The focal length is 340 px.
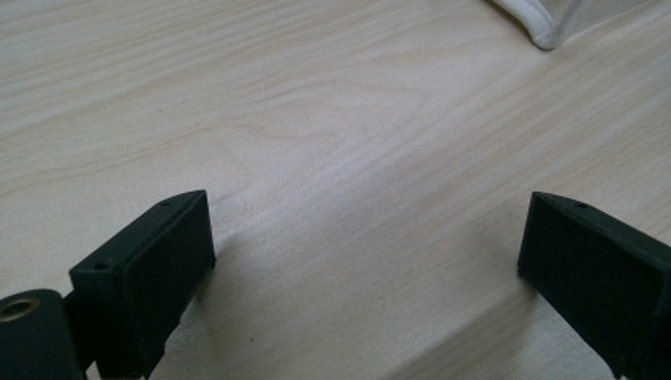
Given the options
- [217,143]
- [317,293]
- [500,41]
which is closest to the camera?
[317,293]

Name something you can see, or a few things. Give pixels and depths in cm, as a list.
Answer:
- bag (545, 24): 14.0 cm

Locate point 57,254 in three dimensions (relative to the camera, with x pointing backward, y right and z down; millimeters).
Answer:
(-103, -84, 19)

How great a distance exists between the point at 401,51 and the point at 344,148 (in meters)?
0.052

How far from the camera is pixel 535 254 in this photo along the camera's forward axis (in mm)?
82

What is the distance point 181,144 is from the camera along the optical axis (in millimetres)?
120

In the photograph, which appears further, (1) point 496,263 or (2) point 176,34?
(2) point 176,34

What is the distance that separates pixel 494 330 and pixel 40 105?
17.3cm

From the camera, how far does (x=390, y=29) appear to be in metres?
0.145

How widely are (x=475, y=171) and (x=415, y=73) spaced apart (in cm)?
4.7

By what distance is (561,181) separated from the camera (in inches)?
4.44

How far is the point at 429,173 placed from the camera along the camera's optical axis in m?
0.115

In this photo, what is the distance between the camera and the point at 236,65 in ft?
0.447

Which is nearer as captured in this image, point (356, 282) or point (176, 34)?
point (356, 282)

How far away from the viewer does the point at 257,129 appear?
0.123 m

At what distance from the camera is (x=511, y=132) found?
122 millimetres

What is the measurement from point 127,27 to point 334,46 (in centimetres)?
9.0

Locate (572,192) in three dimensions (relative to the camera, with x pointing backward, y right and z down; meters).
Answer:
(-0.111, 0.077, 0.001)
